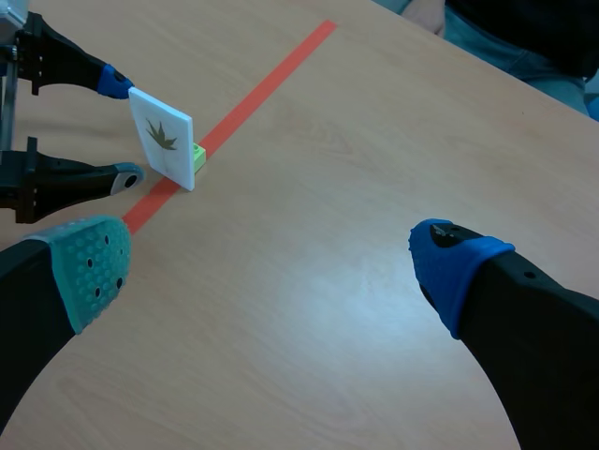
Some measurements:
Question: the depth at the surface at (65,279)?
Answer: 9.0 centimeters

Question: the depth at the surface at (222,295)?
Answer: 31.6 centimeters

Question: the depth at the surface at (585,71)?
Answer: 82.1 centimeters

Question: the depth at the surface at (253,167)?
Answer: 38.1 centimeters

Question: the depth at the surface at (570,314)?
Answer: 6.7 centimeters

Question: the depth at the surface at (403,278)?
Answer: 35.5 centimeters

